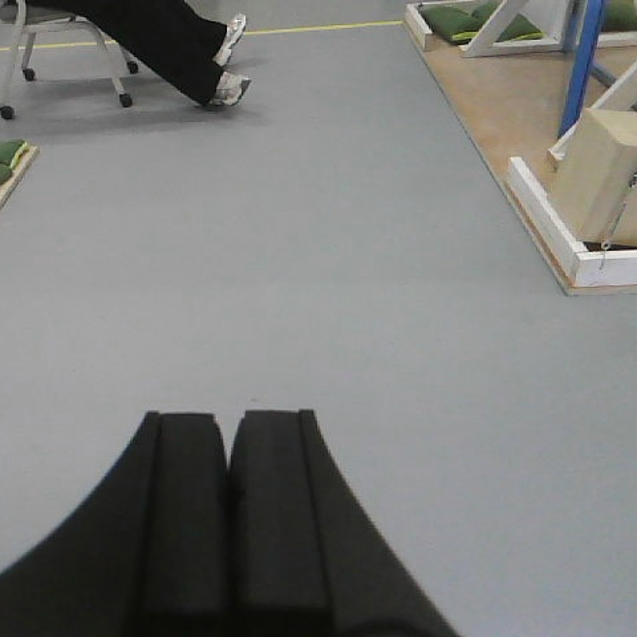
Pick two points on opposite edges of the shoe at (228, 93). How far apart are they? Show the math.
True size ≈ 12.5 cm
Opposite edges: (223, 105), (237, 75)
Size in the image = √((237 − 223)² + (105 − 75)²) = 33 px
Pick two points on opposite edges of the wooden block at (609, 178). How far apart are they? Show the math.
True size ≈ 26.3 cm
Opposite edges: (609, 112), (609, 228)
Size in the image = 228 − 112 = 116 px
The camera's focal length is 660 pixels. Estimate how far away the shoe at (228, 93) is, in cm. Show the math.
Distance from the camera = focal length × true size ÷ size in the image = 660 × 12.5 ÷ 33 = 250.0 cm
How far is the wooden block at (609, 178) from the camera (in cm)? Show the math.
Distance from the camera = focal length × true size ÷ size in the image = 660 × 26.3 ÷ 116 = 149.6 cm
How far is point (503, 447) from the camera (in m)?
1.174
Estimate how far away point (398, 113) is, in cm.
245.3
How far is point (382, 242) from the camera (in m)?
1.755
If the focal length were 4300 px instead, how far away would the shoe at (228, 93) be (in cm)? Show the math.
Distance from the camera = focal length × true size ÷ size in the image = 4300 × 12.5 ÷ 33 = 1628.8 cm
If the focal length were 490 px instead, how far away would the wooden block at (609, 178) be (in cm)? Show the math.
Distance from the camera = focal length × true size ÷ size in the image = 490 × 26.3 ÷ 116 = 111.1 cm
